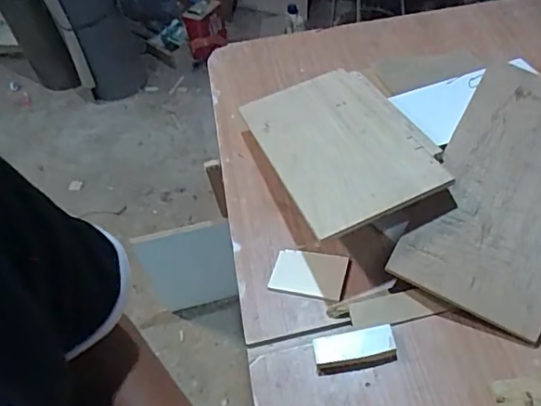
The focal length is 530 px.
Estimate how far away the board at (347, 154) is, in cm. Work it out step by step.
Edge pixels: (288, 195), (421, 131)
True span ≈ 24.5 cm
Span in pixels = √((421 - 288)² + (195 - 131)²) = 148 px
Distance = focal length × true span / span in pixels = 530 × 24.5 / 148 = 87.7 cm
